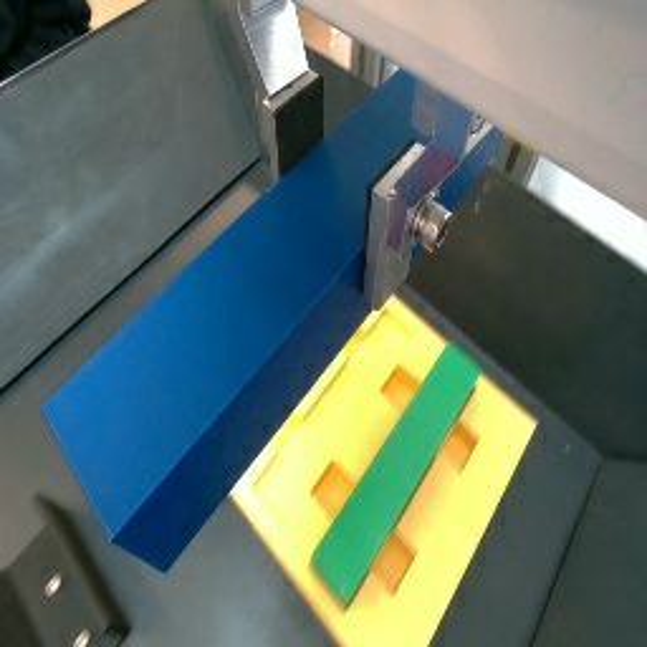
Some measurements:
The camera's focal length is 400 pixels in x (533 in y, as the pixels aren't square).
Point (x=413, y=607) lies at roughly 31 cm from the camera.
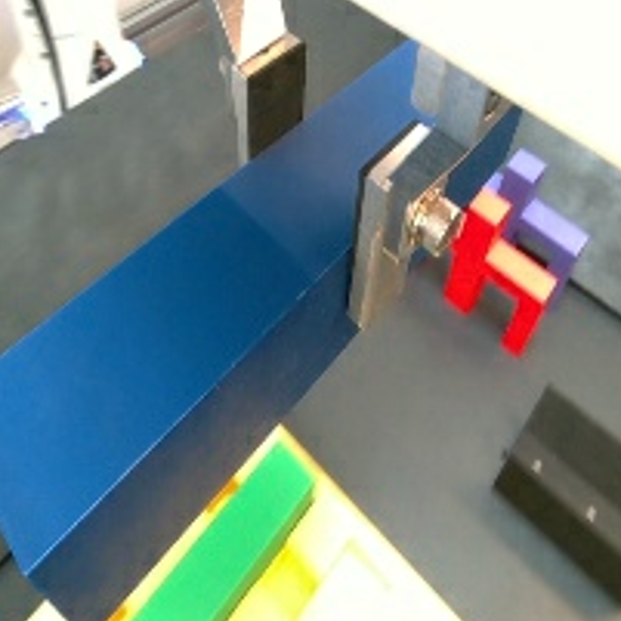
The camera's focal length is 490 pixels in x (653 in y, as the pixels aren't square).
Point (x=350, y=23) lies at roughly 63 cm from the camera.
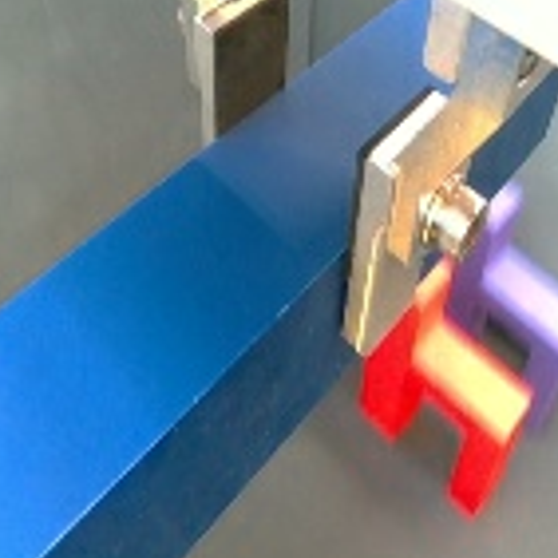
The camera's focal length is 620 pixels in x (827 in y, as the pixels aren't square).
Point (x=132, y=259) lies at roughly 14 cm from the camera.
